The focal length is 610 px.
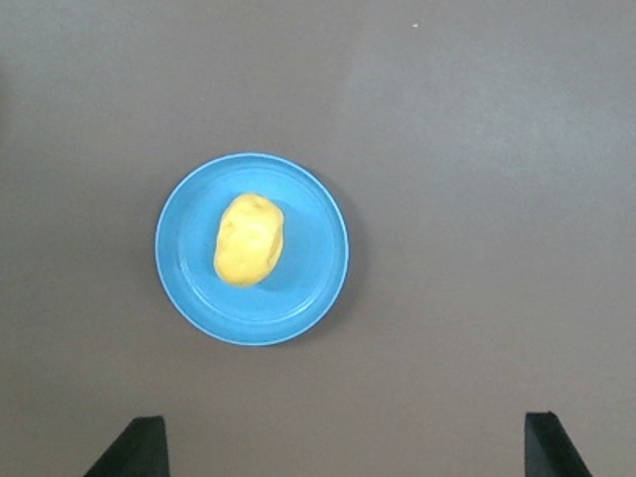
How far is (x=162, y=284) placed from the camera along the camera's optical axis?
0.674 metres

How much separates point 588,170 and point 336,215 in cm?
26.3

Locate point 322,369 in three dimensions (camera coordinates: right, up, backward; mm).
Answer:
(7, -140, -663)

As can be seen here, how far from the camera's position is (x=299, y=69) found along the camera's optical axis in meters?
0.623

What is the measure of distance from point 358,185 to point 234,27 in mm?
207

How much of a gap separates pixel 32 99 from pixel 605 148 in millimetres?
601

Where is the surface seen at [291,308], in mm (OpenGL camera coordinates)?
(-26, -72, -648)

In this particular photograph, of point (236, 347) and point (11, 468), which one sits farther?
point (11, 468)

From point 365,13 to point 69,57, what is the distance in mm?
312

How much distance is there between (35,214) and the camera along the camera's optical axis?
0.684m

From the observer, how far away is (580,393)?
628 mm

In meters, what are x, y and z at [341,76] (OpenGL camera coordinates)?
(0.025, 0.167, -0.618)

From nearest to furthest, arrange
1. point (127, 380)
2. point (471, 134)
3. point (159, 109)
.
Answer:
point (471, 134)
point (159, 109)
point (127, 380)

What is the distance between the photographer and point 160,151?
655 millimetres

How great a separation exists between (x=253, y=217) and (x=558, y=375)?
1.178 feet

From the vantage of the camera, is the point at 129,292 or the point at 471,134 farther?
the point at 129,292

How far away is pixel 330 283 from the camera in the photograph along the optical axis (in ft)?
2.067

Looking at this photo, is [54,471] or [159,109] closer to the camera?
[159,109]

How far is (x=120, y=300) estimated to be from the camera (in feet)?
2.244

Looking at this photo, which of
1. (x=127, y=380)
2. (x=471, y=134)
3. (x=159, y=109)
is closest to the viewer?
(x=471, y=134)

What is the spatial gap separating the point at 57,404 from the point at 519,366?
1.655 feet

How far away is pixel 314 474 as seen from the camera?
26.81 inches

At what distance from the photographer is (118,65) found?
649mm
